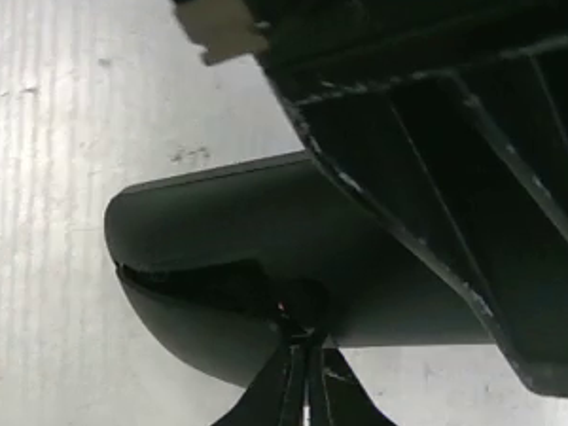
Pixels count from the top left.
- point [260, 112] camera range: 8.5 inches
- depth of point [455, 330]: 5.7 inches
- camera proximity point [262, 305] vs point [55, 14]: point [262, 305]
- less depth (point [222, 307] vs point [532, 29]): point [532, 29]
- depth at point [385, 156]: 3.9 inches
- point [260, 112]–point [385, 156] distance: 4.8 inches
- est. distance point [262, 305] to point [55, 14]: 4.5 inches
